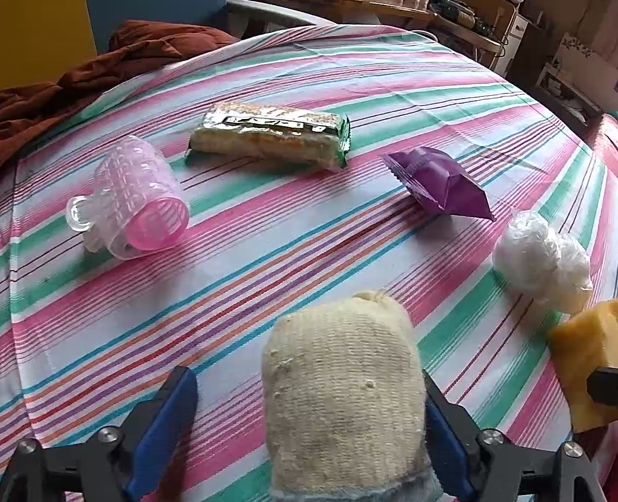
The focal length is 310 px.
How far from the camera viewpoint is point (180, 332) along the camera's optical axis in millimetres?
121

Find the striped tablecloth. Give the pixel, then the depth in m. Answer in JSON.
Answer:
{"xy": [301, 262], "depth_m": 0.150}

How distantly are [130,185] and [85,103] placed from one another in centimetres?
18.2

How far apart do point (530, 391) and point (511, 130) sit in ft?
1.040

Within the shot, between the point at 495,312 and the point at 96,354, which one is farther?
the point at 495,312

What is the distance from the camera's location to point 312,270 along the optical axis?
148 millimetres

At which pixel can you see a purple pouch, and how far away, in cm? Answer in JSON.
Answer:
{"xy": [440, 185], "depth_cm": 15.4}

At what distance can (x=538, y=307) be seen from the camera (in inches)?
5.85

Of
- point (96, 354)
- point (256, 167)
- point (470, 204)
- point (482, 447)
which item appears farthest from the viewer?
point (256, 167)

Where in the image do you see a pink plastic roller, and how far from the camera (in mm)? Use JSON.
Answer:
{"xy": [133, 205], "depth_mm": 122}

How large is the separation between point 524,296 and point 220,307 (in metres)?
0.169

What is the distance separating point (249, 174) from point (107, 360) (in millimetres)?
132

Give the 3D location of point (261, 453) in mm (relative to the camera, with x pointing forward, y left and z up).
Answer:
(95, 17, -73)

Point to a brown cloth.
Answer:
(47, 109)

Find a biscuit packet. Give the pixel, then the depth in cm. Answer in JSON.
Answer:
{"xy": [268, 140], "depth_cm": 18.7}

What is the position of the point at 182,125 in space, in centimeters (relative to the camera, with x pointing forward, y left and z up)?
(21.6, 9.7, 10.1)

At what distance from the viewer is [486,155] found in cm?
24.4

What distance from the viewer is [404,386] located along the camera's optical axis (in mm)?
79

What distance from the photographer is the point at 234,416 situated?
0.337 ft

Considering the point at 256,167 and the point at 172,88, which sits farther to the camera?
the point at 172,88

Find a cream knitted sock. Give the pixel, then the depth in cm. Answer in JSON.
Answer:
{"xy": [344, 413], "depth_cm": 7.1}

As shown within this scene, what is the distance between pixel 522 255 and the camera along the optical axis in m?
0.133

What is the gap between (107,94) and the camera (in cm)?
22.4
